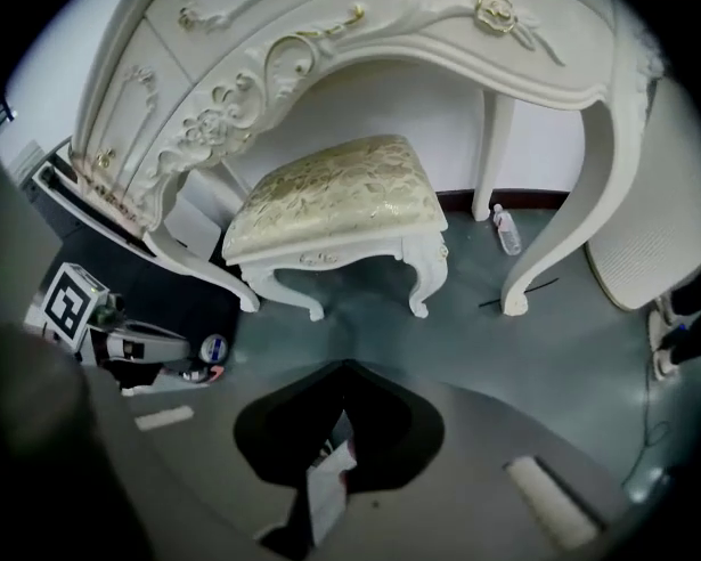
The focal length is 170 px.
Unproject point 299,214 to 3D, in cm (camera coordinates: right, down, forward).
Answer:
(-6.6, -8.4, 20.8)

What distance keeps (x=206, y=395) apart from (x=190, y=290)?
0.51 metres

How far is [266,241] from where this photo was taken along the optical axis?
22.3 cm

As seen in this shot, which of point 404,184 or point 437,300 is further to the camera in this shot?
point 437,300

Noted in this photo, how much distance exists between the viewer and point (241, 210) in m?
0.27

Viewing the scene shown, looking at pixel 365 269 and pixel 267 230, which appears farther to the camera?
pixel 365 269

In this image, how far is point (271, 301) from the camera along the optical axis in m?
0.70

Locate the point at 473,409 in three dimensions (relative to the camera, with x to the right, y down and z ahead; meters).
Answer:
(0.321, 0.336, 0.331)

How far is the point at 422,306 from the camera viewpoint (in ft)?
1.49

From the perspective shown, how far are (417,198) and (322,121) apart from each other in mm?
479

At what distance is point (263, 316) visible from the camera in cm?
68.1

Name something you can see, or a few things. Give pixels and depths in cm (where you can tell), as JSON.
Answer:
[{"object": "water bottle", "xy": [507, 232]}, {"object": "cream upholstered stool", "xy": [335, 197], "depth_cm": 20.0}, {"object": "white dressing table", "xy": [323, 49]}]

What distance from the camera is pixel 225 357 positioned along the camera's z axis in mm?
625

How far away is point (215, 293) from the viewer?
2.061 ft

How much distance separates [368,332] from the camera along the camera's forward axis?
1.739ft

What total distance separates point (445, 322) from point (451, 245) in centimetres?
28.4

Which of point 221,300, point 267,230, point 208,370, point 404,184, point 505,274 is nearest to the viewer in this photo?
point 404,184

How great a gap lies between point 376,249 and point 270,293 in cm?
27.6
